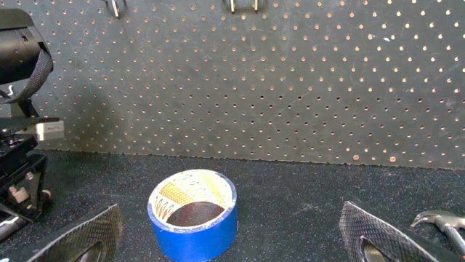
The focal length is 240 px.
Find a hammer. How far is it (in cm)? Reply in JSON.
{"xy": [449, 222], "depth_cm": 25.2}
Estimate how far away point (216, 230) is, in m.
0.229
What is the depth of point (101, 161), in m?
0.393
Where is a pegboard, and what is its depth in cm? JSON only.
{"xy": [315, 81], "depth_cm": 31.4}
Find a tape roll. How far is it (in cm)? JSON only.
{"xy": [192, 207], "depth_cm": 29.8}
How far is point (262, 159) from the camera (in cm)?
37.6
